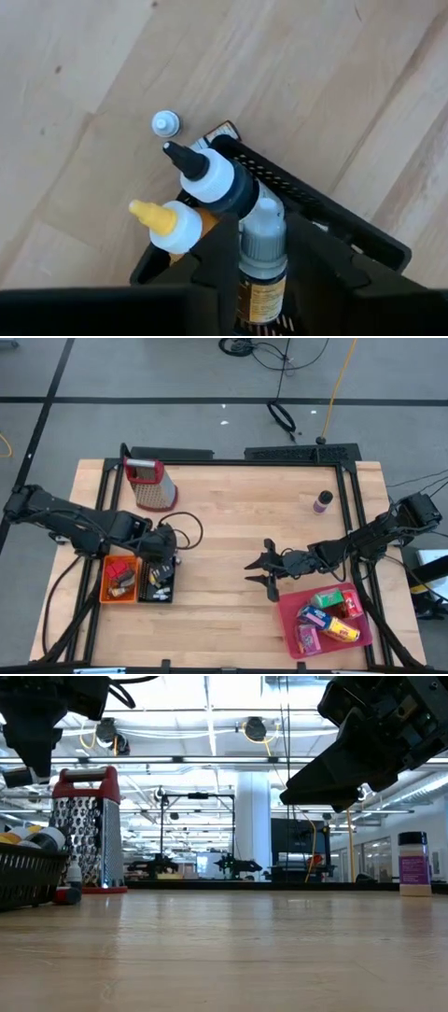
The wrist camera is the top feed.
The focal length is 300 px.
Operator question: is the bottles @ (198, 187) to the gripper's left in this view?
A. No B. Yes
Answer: B
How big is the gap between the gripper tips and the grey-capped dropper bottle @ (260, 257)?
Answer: 0.018 m
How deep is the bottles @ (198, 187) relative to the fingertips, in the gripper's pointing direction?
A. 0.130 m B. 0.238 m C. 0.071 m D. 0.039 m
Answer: D
